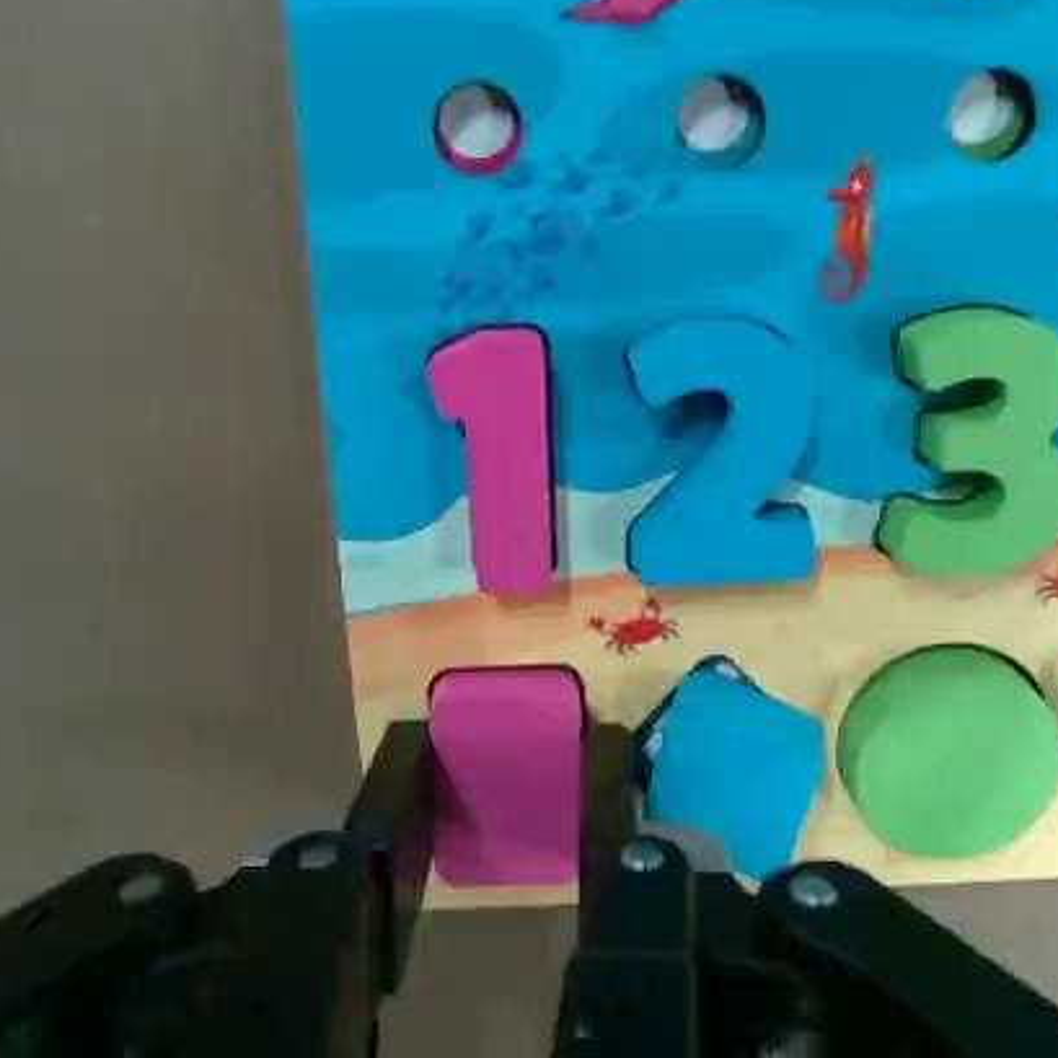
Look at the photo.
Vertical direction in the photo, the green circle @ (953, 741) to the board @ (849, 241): up.
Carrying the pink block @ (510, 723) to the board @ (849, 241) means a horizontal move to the right in the frame.
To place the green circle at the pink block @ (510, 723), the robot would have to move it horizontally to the left in the image.
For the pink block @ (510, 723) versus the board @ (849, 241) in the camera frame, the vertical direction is down.
